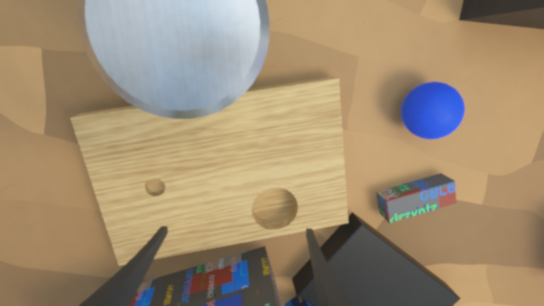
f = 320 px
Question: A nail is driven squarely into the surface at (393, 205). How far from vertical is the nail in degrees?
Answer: about 0°

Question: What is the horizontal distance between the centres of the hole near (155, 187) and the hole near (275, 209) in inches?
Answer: about 4in

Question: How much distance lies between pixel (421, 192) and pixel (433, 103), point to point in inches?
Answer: about 3in

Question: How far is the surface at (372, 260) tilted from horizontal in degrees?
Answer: about 0°

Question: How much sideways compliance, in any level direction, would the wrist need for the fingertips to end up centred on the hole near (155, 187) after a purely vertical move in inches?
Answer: about 2in

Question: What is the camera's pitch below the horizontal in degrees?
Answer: about 72°

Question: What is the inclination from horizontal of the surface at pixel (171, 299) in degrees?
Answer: about 90°

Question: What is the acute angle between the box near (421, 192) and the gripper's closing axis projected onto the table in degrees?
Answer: about 15°

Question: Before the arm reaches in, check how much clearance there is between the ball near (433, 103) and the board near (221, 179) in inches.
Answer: about 2in

